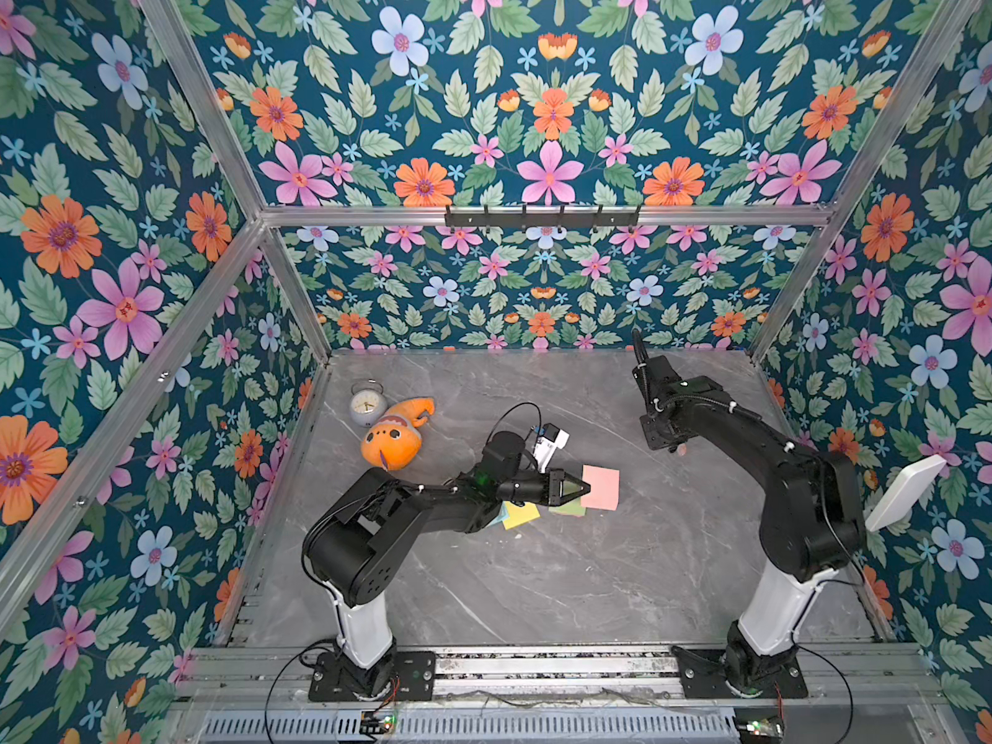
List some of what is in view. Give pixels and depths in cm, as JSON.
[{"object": "small white alarm clock", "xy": [367, 401], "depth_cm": 106.9}]
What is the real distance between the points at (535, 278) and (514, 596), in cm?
70.5
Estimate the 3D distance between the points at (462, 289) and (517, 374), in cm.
25.5
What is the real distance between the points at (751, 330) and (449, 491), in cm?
97.7
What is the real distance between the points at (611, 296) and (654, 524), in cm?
55.1
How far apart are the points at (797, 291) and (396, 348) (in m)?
1.026
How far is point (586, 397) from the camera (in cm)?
112.9
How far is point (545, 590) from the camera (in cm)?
84.5
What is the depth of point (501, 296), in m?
1.132
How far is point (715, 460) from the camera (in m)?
1.021
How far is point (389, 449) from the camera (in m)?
0.941
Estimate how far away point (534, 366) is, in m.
1.200
